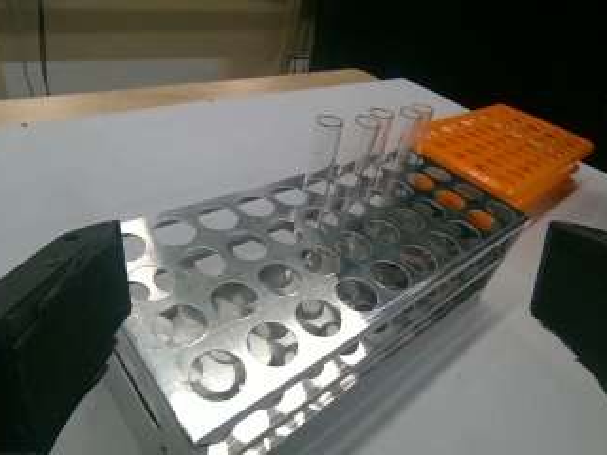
**i need the depth for the spot at (448, 340)
Report lengths in m. Number only.**
0.268

**If I'm looking through this camera, how far away is the spot at (69, 150) in m? Number only.**
0.342

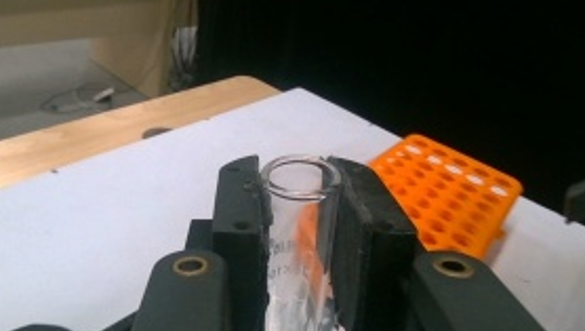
**i need the depth for the spot at (409, 289)
Report lengths in m. Number only.**
0.079

**If I'm looking through this camera, how far away is the spot at (348, 283) in m? Number only.**
0.088

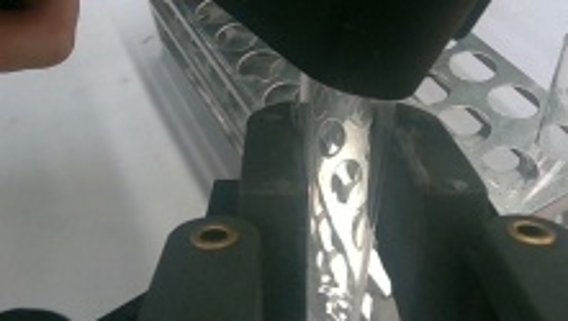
**i need the depth for the spot at (165, 139)
Report lengths in m. Number only.**
0.306

**If I'm looking through this camera, how far away is the spot at (34, 270) in m? Number only.**
0.258

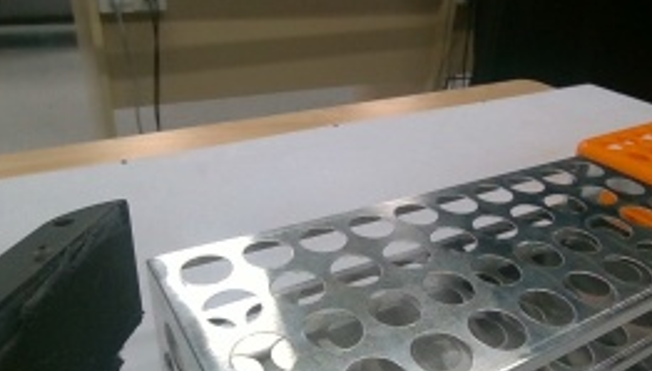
**i need the depth for the spot at (364, 56)
Report lengths in m. Number only.**
1.874

**If I'm looking through this camera, how far away is the spot at (153, 197) in m? Number only.**
0.389

